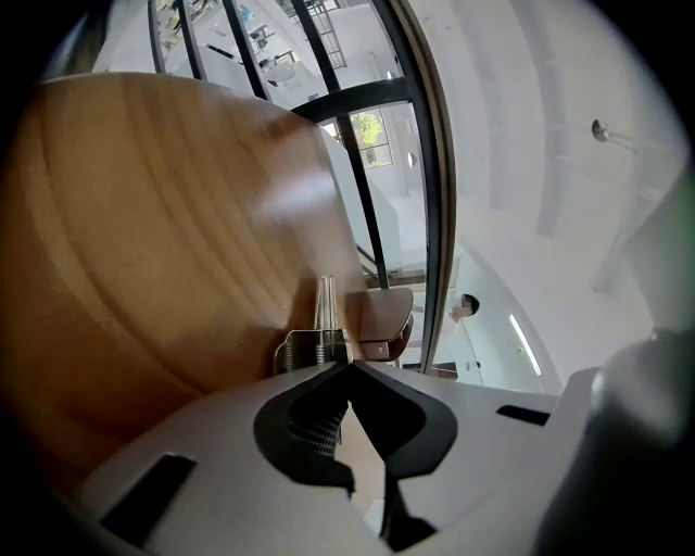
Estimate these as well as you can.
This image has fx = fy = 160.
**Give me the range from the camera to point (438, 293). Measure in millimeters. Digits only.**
574

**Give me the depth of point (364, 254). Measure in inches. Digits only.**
95.6

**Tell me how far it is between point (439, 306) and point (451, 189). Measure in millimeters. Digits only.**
444

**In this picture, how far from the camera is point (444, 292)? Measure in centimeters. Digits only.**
57.6

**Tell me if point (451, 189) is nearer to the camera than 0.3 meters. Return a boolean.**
False

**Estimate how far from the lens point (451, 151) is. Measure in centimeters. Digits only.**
30.3

